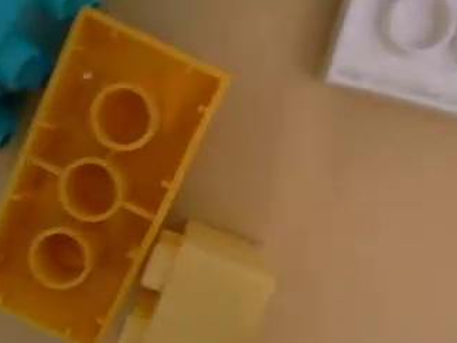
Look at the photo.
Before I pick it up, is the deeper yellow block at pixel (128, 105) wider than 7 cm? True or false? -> False
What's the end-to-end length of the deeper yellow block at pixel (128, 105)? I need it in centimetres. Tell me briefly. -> 6.4 cm end to end.
